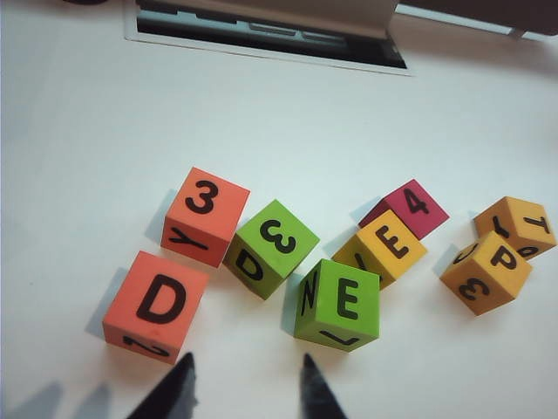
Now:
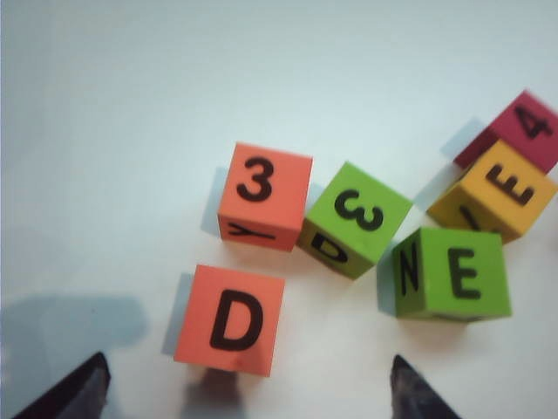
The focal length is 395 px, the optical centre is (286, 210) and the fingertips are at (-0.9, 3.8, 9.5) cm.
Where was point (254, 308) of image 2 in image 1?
[179, 293]
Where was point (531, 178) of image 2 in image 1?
[408, 240]
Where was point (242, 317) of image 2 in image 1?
[168, 298]
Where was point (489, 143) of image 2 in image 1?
[382, 211]
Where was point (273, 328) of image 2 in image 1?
[191, 312]
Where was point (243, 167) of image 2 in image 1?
[194, 185]
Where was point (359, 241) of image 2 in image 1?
[274, 258]
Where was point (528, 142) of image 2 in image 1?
[410, 215]
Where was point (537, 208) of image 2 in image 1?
[409, 262]
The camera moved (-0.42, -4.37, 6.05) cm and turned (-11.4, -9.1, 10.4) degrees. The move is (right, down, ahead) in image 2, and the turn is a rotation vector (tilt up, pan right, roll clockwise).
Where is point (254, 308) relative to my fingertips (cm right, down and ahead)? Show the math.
Match in image 1: (179, 293)
Lens distortion: small
Without the rotation = (179, 293) rotated by (11.4, 9.1, -10.4) degrees = (255, 224)
Parallax in y = 224 - 308 = -84 px
Pixels from centre = 224 - 210 = 14 px
Depth = (focal length × move down - pixels from centre × move ahead) / parallax = (395 × (-4.37) - 14 × 6.05) / (-84) = (-1726.15 - 84.7) / (-84) = -1810.85 / (-84) = 21.6 cm
Right of the camera = (x - centre x) × depth / focal length = (254 - 286) × 21.6 / 395 = -1.7 cm
Down from the camera = (y - centre y) × depth / focal length = (308 - 210) × 21.6 / 395 = 5.4 cm
From the fingertips = (right, down, depth) - fingertips = (-1.7, 5.4, 21.6) - (-0.9, 3.8, 9.5) = (-0.8, 1.6, 12.1) cm
If I closed now, would that point be between the fingertips? no
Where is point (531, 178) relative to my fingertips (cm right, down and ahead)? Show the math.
Match in image 1: (408, 240)
Lens distortion: small
Without the rotation = (408, 240) rotated by (11.4, 9.1, -10.4) degrees = (479, 130)
Parallax in x = 479 - 531 = -52 px
Pixels from centre = 479 - 286 = 193 px
Depth = (focal length × move right - pixels from centre × move ahead) / parallax = (395 × (-0.42) - 193 × 6.05) / (-52) = (-165.9 - 1167.65) / (-52) = -1333.55 / (-52) = 25.6 cm
Right of the camera = (x - centre x) × depth / focal length = (531 - 286) × 25.6 / 395 = 15.9 cm
Down from the camera = (y - centre y) × depth / focal length = (178 - 210) × 25.6 / 395 = -2.1 cm
From the fingertips = (right, down, depth) - fingertips = (15.9, -2.1, 25.6) - (-0.9, 3.8, 9.5) = (16.8, -5.9, 16.1) cm
If I closed now, would that point be between the fingertips? no
